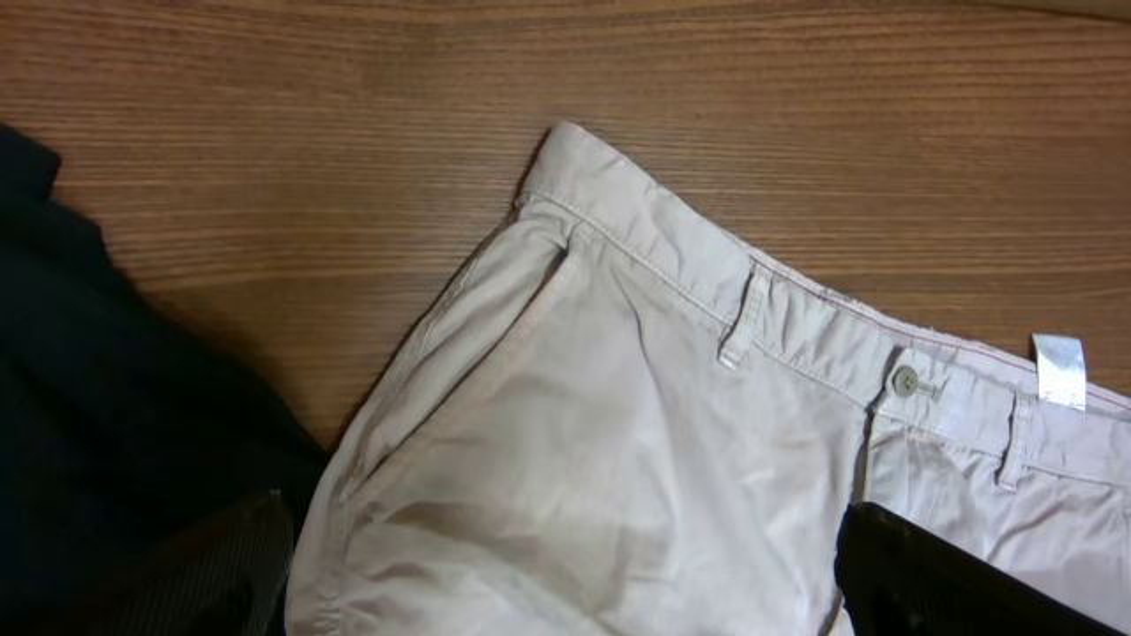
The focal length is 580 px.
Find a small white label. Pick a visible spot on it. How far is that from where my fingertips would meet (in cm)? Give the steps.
Where the fingertips would meet: at (562, 523), depth ≈ 9.5 cm
Small white label: at (1062, 371), depth ≈ 34.9 cm
Forward = object depth − fingertip depth = 34.9 − 9.5 = 25.4 cm
Right of the fingertips ≈ 30.5 cm
Down from the fingertips ≈ -0.2 cm
Total distance = √(forward² + right² + down²) = √(25.4² + 30.5² + (-0.2)²) = 39.7 cm
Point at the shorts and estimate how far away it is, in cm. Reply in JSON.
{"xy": [638, 414], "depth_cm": 29.3}
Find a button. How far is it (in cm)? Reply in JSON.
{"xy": [905, 380], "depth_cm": 32.5}
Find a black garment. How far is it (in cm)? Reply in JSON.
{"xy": [151, 431], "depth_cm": 23.4}
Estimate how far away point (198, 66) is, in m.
0.254
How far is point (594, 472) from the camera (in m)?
0.287
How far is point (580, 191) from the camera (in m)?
0.267
